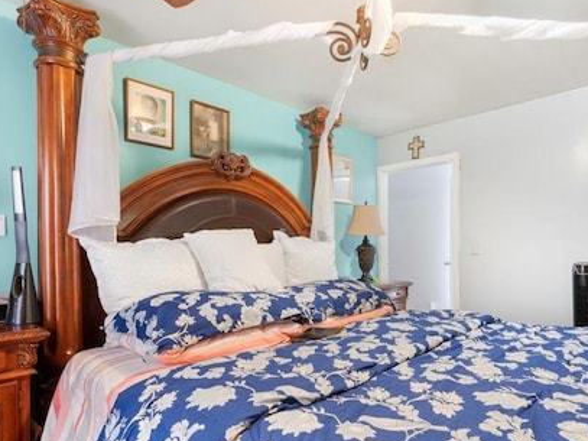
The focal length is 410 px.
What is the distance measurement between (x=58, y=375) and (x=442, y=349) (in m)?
1.74

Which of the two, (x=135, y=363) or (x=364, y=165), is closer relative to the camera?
(x=135, y=363)

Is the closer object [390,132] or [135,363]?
[135,363]

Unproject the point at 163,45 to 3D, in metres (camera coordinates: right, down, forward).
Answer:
(-0.57, -0.77, 1.91)

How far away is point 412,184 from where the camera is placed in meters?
4.90

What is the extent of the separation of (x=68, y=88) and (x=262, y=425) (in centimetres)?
184

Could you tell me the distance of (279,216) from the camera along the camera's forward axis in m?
3.16

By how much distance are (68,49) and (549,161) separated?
11.4 feet

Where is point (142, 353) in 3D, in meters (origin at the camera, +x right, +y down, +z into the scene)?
(-0.61, 0.54, 1.64)

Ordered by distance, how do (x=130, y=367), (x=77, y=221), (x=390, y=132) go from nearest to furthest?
(x=130, y=367)
(x=77, y=221)
(x=390, y=132)

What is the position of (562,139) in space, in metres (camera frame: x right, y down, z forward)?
(2.21, -0.66, 3.28)

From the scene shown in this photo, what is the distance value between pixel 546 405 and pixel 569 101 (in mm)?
3046

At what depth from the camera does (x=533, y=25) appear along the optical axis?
1578 mm

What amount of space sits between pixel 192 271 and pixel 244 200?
2.84 feet

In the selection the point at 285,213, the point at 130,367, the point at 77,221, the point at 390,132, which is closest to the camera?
the point at 130,367

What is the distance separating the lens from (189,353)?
5.25 feet

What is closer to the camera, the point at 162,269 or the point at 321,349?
the point at 321,349

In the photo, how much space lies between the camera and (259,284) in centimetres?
224

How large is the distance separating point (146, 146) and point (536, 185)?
310cm

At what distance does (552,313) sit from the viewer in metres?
3.25

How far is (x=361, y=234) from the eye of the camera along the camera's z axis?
3.84 metres

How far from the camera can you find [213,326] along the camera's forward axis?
1.67 meters

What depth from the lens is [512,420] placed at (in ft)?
3.19
